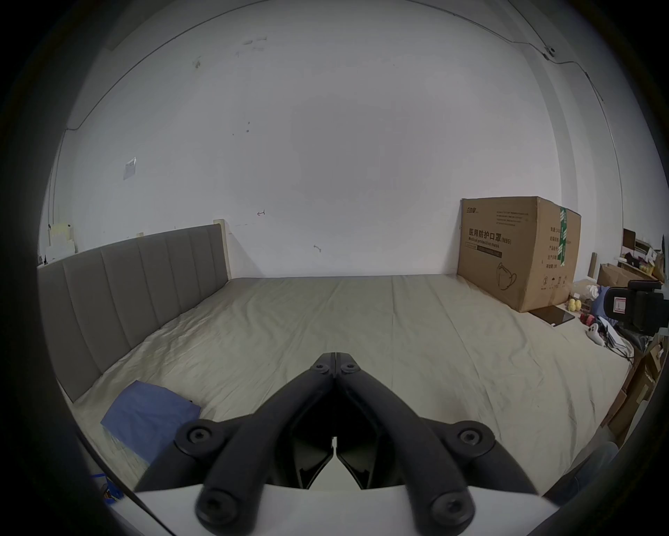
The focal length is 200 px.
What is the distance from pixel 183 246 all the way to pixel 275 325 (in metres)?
0.576

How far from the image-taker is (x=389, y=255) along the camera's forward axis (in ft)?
3.836

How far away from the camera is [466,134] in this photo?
0.925m

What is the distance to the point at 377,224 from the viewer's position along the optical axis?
112.3 cm

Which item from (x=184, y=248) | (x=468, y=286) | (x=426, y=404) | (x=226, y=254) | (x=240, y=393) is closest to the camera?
(x=426, y=404)

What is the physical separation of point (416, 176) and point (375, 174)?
10.02 inches

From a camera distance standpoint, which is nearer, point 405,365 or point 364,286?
point 405,365

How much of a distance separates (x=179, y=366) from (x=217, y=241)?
0.812m

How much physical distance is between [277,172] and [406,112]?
882 millimetres

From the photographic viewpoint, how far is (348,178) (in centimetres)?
105.3

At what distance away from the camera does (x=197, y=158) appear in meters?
1.001

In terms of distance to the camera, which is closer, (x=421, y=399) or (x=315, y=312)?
(x=421, y=399)

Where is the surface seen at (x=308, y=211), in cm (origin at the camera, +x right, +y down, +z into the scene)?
(-15.3, -33.1, 110.6)

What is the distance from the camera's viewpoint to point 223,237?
1.110 meters

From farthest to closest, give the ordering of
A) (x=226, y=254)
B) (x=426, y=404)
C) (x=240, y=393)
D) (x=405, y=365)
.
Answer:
(x=226, y=254) → (x=405, y=365) → (x=240, y=393) → (x=426, y=404)

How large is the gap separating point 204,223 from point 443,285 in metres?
1.519

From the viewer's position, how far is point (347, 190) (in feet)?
3.520

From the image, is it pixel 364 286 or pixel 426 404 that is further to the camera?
pixel 364 286

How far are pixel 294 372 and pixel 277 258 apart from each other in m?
0.851

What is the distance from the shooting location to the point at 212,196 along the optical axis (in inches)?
42.36

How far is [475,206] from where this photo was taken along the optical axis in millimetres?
932

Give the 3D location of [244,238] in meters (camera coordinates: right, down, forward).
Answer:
(-0.567, -0.190, 1.148)

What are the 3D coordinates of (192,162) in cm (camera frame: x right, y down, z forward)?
(-98.9, -73.7, 100.4)
